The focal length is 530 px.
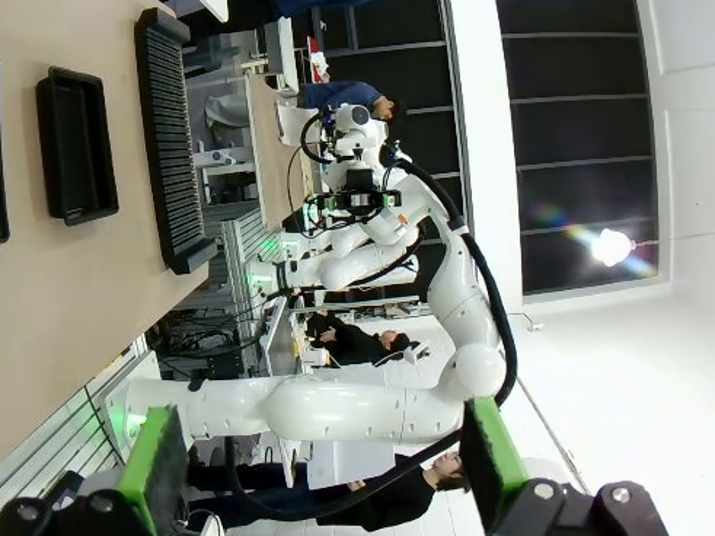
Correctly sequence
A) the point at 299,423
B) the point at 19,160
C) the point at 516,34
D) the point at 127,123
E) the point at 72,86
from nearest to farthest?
the point at 19,160, the point at 72,86, the point at 127,123, the point at 299,423, the point at 516,34

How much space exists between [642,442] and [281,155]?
9.440 ft

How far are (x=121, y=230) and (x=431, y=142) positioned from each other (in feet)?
16.11

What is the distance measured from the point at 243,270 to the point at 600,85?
15.179 ft

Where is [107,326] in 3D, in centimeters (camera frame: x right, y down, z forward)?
(-34.4, 8.4, 66.6)

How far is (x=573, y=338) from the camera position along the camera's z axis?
457.3 centimetres

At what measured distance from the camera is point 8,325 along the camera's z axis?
448 millimetres

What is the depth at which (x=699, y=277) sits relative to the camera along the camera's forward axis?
4.38 meters

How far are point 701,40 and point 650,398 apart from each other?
10.388ft

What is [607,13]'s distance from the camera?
469.3 centimetres

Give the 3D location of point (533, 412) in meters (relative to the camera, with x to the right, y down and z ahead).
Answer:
(1.322, 1.083, 3.694)

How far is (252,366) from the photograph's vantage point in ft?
6.86

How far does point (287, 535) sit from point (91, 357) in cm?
252.1

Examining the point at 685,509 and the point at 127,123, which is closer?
the point at 127,123

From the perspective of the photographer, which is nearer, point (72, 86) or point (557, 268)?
point (72, 86)

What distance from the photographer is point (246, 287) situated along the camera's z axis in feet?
6.42

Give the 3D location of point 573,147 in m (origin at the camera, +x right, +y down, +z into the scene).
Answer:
(2.259, -1.227, 5.082)

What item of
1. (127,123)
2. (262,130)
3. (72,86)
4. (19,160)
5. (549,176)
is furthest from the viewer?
(549,176)

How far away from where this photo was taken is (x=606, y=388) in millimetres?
3714

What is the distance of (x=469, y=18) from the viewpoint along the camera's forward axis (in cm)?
475.8

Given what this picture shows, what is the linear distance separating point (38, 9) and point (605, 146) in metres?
5.54

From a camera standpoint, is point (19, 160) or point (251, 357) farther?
point (251, 357)

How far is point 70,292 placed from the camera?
0.58 m
